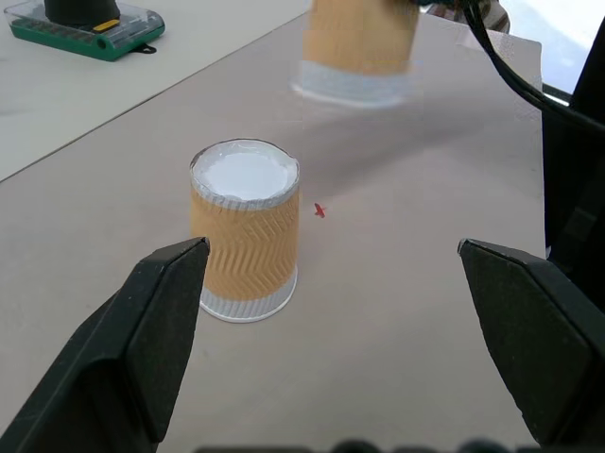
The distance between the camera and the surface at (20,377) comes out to 17.8 centimeters.
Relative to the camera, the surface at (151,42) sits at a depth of 47.0 centimeters.
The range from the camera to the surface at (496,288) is 8.5 centimeters.
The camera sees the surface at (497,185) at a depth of 33.1 centimeters.
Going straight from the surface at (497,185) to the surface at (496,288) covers 28.2 centimeters.
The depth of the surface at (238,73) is 43.6 centimeters.
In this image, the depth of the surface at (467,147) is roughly 37.1 centimeters.
